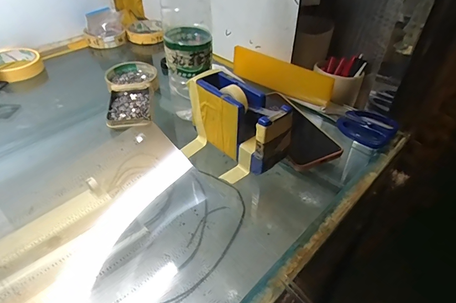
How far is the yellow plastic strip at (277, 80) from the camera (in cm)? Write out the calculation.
Opposite edges: (233, 61), (331, 94)
Real size ≈ 17.0 cm
Size in pixels = √((331 - 233)² + (94 - 61)²) = 103 px
Focal length ≈ 320 px
Distance from the camera = focal length × real size / size in pixels = 320 × 17.0 / 103 = 52.8 cm
